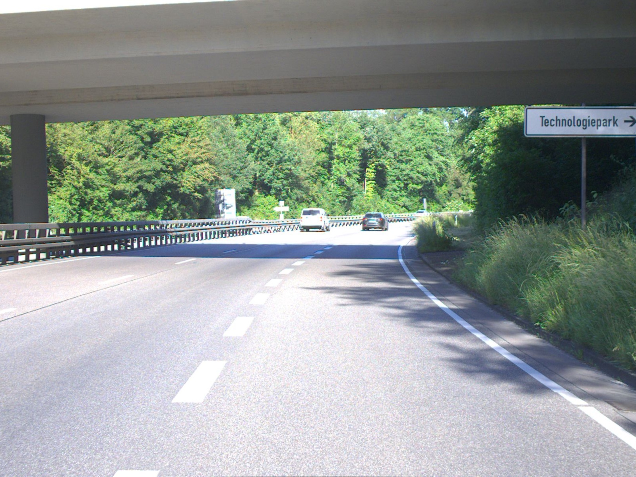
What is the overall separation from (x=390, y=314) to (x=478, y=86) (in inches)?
910

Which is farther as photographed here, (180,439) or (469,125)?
(469,125)

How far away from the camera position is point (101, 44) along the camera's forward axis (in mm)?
34389

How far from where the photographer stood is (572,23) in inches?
1291

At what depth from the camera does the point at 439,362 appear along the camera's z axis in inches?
564

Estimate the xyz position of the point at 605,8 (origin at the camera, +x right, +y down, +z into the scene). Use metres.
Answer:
(6.84, -5.44, 32.47)

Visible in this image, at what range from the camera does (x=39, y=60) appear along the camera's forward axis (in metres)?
34.8

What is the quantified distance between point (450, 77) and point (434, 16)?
9661mm

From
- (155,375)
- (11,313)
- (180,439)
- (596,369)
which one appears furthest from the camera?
(11,313)

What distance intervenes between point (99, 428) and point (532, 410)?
3.45 metres

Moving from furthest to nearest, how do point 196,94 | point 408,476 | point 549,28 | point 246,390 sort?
point 196,94
point 549,28
point 246,390
point 408,476

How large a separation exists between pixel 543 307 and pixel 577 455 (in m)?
9.85

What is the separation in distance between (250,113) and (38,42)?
1409 cm

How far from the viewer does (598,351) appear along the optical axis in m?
14.7

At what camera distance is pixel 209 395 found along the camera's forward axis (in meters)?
11.5

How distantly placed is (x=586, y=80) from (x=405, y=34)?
11.0m

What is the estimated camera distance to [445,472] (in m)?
8.24

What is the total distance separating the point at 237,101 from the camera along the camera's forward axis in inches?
1777

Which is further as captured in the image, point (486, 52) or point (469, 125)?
point (469, 125)

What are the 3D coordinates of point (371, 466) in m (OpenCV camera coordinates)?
(0.33, 1.40, 8.44)

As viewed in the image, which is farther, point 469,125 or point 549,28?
point 469,125

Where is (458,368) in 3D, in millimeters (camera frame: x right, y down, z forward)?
(1419, 1303, 13770)

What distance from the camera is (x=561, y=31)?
32889 millimetres
